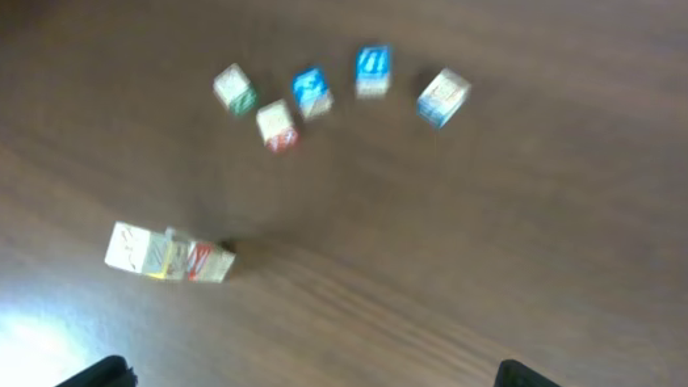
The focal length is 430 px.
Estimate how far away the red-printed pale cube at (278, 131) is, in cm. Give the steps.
Actual size ≈ 4.7 cm
Endpoints: (269, 105), (284, 148)
Size in the image = sqrt((284 - 269)^2 + (148 - 105)^2) = 46 px
Depth = focal length * actual size / size in the image = 430 * 4.7 / 46 = 43.9 cm
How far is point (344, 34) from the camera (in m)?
0.47
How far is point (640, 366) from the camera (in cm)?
35.4
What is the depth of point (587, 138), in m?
0.40
